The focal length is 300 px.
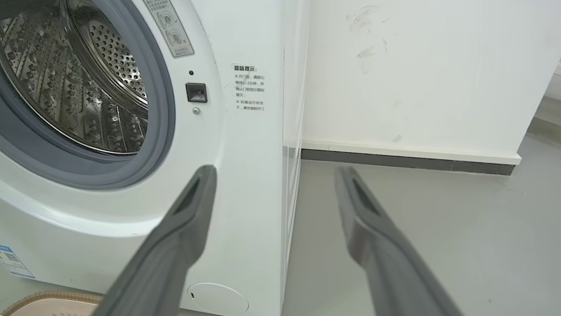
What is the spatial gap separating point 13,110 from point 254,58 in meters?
0.454

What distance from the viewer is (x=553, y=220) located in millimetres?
814

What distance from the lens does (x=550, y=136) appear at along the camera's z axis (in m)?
1.174

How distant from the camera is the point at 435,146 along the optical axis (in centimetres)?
96.2

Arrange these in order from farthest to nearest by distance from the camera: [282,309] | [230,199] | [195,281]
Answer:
1. [282,309]
2. [195,281]
3. [230,199]

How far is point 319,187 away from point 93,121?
2.105 feet

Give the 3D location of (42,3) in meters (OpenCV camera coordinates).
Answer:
(-0.484, -0.315, 0.580)

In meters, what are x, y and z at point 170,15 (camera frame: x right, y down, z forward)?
(-0.109, -0.141, 0.293)

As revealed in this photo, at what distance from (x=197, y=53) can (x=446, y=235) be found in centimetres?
76.4

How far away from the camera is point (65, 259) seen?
21.69 inches

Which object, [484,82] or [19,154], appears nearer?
[19,154]

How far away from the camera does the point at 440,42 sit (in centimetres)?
79.5

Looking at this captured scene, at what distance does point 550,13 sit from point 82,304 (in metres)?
1.177

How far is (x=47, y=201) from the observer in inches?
19.19

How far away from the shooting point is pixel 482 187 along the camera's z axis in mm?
935

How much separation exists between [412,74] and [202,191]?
0.888 metres

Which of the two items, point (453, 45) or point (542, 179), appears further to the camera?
point (542, 179)

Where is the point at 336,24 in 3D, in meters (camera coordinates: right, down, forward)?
(0.149, -0.361, 0.812)

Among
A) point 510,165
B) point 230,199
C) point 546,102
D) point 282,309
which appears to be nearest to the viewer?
point 230,199

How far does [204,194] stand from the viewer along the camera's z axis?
95 millimetres

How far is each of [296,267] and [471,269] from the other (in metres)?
0.403

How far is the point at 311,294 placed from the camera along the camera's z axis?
0.651 metres

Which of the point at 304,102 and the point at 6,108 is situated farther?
the point at 304,102
